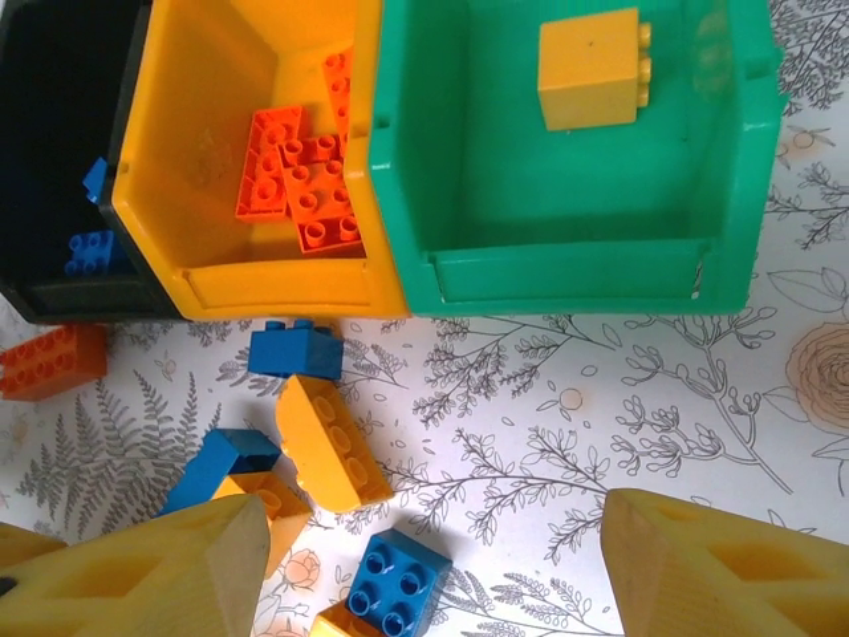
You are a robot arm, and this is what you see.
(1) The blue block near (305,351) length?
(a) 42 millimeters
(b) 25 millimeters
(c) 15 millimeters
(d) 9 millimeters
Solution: (a)
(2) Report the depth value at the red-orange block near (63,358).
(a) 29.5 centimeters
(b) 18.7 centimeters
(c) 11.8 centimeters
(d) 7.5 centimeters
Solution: (a)
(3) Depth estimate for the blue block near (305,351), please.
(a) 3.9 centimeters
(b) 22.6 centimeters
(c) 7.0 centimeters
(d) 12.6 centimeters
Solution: (b)
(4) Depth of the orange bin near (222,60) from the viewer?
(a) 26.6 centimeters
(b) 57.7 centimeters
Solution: (a)
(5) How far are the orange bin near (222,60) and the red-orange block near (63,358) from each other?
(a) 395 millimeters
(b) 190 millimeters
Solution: (b)
